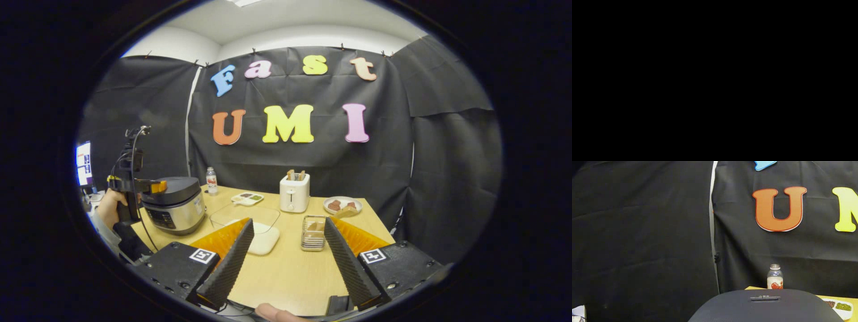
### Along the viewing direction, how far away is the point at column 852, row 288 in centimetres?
About 46.2cm from the camera.

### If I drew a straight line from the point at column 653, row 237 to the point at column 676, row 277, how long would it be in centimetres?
The distance is about 29.3cm.

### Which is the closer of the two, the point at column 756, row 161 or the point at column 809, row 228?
The point at column 809, row 228 sits closer.

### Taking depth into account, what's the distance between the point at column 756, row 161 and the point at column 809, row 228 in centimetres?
Close to 61.0cm.

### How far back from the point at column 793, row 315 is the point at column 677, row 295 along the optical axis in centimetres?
Depth difference is 70.1cm.

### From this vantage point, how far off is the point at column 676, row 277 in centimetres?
Estimated at 86.2cm.

